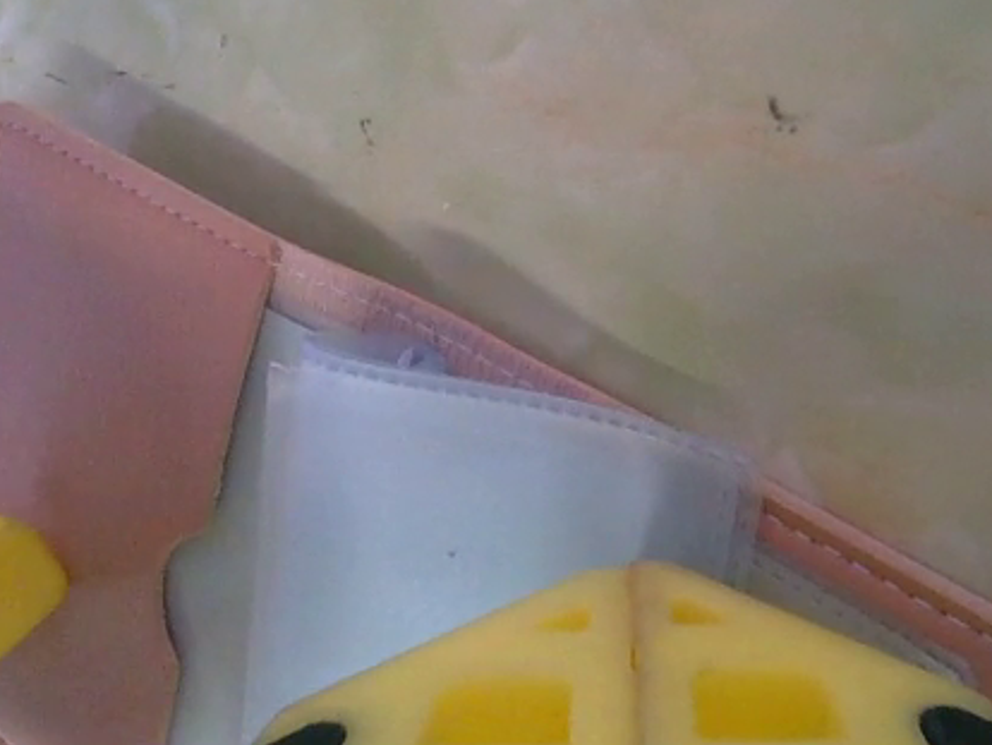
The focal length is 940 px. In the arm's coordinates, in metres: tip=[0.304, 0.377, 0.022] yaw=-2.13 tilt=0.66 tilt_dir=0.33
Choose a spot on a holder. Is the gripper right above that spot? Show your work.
Holder: pixel (80, 293)
Spot straight below the gripper: (666, 584)
Gap right in the picture ≈ -0.089 m
Gap up in the picture ≈ 0.031 m
Picture right, in the arm's axes = (cos(yaw), sin(yaw)) = (cos(-2.13), sin(-2.13)) = (-0.531, -0.848)
Picture up, in the arm's axes = (-sin(yaw), cos(yaw)) = (0.848, -0.531)
Move = gap right * picture right + gap up * picture up = -0.089 * (-0.531, -0.848) + 0.031 * (0.848, -0.531) = (0.074, 0.059) m
New position = tip + move = (0.304, 0.377) + (0.074, 0.059) = (0.378, 0.436) m
Distance to move = sqrt(0.074^2 + 0.059^2) = 0.095 m
Lined up (within 0.02 m)? 0.095 >= 0.02, so no
